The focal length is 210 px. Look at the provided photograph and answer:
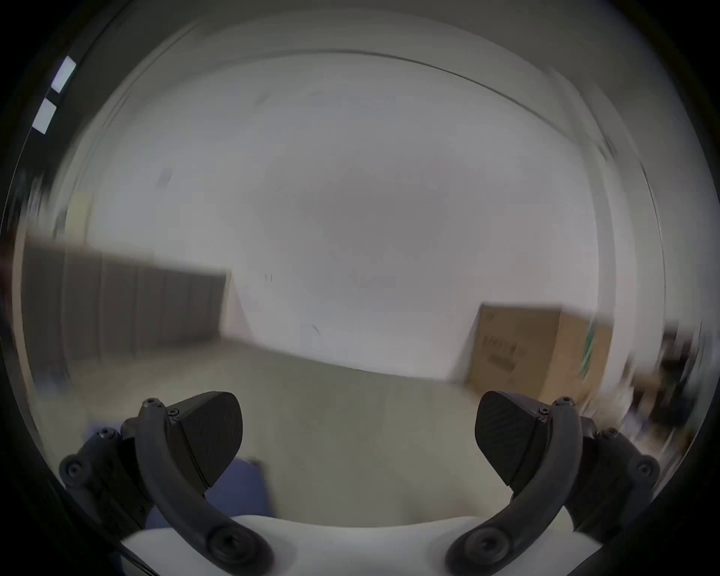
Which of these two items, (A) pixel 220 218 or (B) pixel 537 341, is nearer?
(B) pixel 537 341

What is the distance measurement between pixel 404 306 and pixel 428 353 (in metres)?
0.308

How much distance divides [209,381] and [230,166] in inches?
56.46

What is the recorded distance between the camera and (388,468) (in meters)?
0.385

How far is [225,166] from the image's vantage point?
1.198 meters

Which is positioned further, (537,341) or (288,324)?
(288,324)

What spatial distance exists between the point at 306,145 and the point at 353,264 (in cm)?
89.5

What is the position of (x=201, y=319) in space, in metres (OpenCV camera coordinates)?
(-0.821, 0.158, 0.896)

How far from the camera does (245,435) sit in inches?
15.57

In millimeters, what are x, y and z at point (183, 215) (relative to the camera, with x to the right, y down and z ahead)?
(-1340, -554, 1184)

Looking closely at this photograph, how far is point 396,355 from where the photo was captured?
3.719 feet

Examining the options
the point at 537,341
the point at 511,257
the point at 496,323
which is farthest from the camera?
the point at 511,257

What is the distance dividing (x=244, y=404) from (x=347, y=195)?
3.768ft

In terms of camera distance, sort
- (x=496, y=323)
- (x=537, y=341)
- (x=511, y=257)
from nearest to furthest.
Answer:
1. (x=537, y=341)
2. (x=496, y=323)
3. (x=511, y=257)

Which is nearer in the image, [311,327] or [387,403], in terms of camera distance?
[387,403]

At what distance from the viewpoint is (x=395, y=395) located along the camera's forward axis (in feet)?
2.730

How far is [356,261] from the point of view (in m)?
1.160

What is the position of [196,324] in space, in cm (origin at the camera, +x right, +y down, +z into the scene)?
(-82.4, 17.9, 85.4)

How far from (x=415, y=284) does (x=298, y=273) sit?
656 mm

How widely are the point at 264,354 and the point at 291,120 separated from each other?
162.7 centimetres

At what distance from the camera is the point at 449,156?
1176 mm

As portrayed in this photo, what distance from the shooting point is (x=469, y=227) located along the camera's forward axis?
3.792 ft

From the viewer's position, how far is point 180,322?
72.9 centimetres
